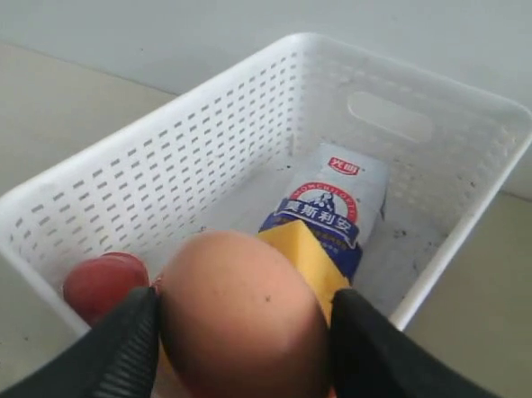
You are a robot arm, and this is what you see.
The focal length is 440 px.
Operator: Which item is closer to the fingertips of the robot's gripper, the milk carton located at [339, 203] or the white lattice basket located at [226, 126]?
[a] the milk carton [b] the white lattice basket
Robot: a
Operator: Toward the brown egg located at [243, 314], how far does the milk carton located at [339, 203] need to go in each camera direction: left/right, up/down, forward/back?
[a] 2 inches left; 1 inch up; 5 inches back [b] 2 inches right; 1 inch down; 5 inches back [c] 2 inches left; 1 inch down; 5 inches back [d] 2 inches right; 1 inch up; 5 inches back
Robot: c
